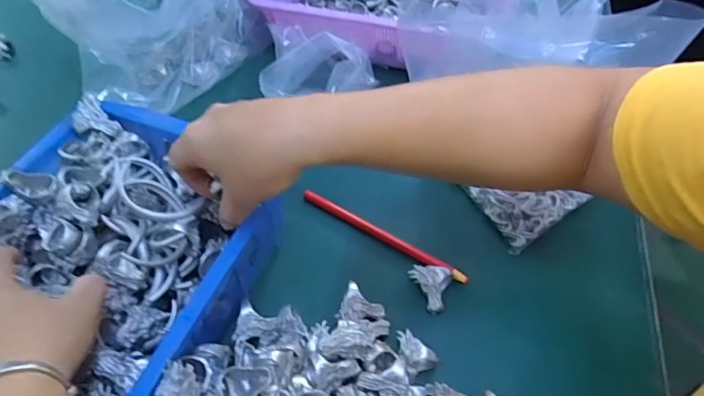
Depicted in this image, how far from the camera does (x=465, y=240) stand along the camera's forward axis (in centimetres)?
43.9

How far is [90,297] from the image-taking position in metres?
0.303

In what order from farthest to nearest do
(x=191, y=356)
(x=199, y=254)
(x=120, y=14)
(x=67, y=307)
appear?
(x=120, y=14) > (x=199, y=254) > (x=191, y=356) > (x=67, y=307)

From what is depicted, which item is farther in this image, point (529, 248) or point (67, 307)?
point (529, 248)

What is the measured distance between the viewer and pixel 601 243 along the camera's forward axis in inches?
16.87

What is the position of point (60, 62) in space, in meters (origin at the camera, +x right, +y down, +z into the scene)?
(-0.360, -0.167, 0.594)

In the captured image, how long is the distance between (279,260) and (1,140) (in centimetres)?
34.7

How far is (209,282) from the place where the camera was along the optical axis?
32.6 cm

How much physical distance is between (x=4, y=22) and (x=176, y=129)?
1.327 ft

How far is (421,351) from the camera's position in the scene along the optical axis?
357 mm

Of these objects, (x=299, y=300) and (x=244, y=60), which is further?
(x=244, y=60)

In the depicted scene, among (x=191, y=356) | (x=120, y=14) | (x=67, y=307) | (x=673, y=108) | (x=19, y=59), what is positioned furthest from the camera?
(x=19, y=59)

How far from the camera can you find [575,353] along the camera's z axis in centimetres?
38.0

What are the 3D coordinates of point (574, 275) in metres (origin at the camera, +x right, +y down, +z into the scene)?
(0.193, 0.067, 0.418)

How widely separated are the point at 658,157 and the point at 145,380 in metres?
0.309

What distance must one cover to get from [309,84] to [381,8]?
0.146 meters

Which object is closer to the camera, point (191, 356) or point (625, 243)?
point (191, 356)

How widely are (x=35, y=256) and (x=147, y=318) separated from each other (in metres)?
0.108

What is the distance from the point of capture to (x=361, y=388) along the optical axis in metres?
0.330

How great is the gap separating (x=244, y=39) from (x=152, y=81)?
123 mm

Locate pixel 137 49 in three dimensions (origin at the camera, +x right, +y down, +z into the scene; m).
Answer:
(-0.236, -0.163, 0.531)

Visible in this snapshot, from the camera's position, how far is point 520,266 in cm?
42.4

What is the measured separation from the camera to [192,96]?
56.4 cm
